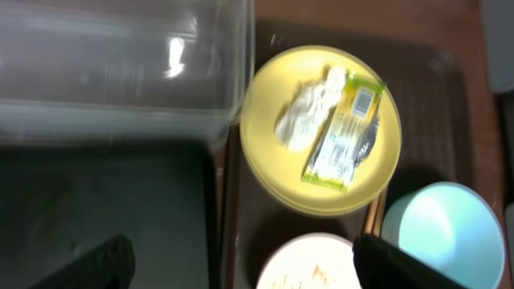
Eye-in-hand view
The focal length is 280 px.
left or right of the gripper, the light blue bowl at (440, 222)?
Right.

How far must I push the gripper forward so the fingertips line up with the yellow plate at (296, 67)? Round it.
0.26 meters.

sideways offset the yellow plate at (296, 67) vs gripper
Round it.
Right: 0.06 meters.

How far must I push the gripper forward so the fingertips line up with the light blue bowl at (440, 222)? Round it.
0.18 meters.

For the tool to point directly at the yellow plate at (296, 67), does it move up or down in the camera picture?
Up.

